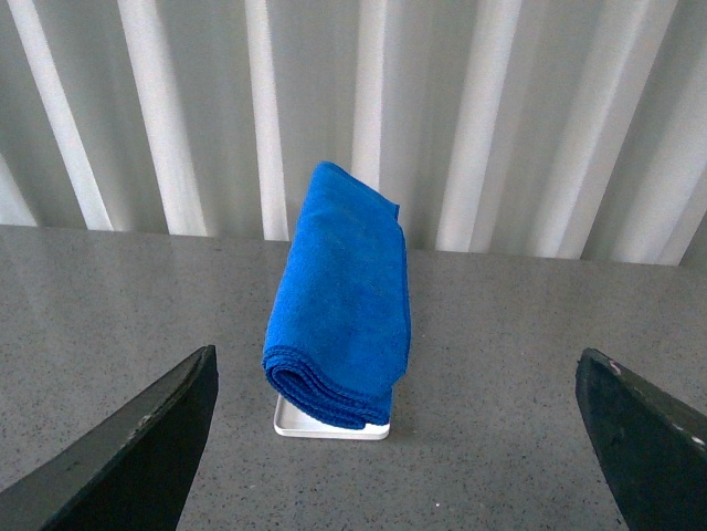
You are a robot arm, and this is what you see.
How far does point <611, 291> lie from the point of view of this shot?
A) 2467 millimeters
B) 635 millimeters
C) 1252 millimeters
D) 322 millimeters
B) 635 millimeters
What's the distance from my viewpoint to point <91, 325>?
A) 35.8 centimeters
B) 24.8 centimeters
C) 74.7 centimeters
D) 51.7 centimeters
D) 51.7 centimeters
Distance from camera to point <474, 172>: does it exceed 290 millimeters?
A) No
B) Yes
B) Yes
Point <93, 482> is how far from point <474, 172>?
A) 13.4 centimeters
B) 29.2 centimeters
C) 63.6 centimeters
C) 63.6 centimeters
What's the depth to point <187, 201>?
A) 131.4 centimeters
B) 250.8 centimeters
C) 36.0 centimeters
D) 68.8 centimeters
D) 68.8 centimeters
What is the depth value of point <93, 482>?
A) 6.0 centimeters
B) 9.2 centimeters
A) 6.0 centimeters
